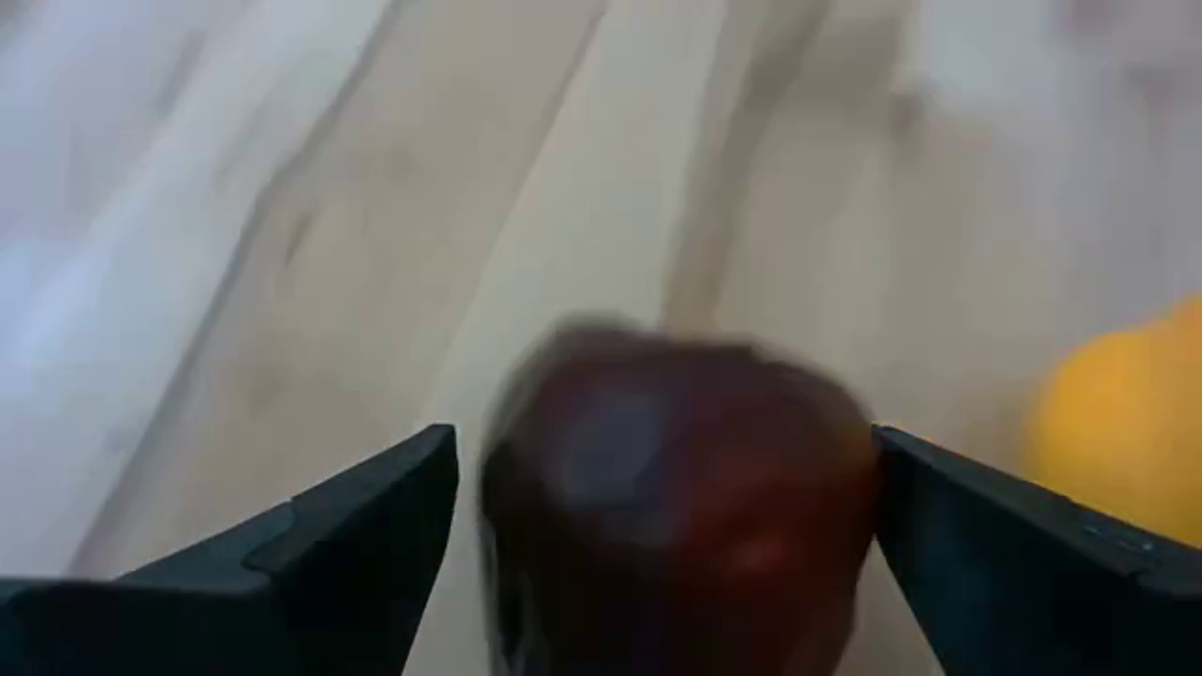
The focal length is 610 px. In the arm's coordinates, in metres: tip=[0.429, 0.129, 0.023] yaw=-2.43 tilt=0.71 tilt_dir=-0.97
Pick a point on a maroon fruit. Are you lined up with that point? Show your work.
Maroon fruit: pixel (680, 477)
Where the gripper would land if lowered vertically: (662, 449)
Offset right in the image ≈ -0.003 m
Offset up in the image ≈ -0.009 m
Image right, in the arm's axes = (cos(yaw), sin(yaw)) = (cos(-2.43), sin(-2.43)) = (-0.757, -0.653)
Image up, in the arm's axes = (-sin(yaw), cos(yaw)) = (0.653, -0.757)
Move = offset right × image right + offset up × image up = -0.003 × (-0.757, -0.653) + (-0.009) × (0.653, -0.757) = (-0.004, 0.009) m
New position = tip + move = (0.429, 0.129) + (-0.004, 0.009) = (0.425, 0.138) m
Length of the move = √((-0.004)² + 0.009²) = 0.010 m
Lined up (within 0.02 m)? 0.010 < 0.02, so yes
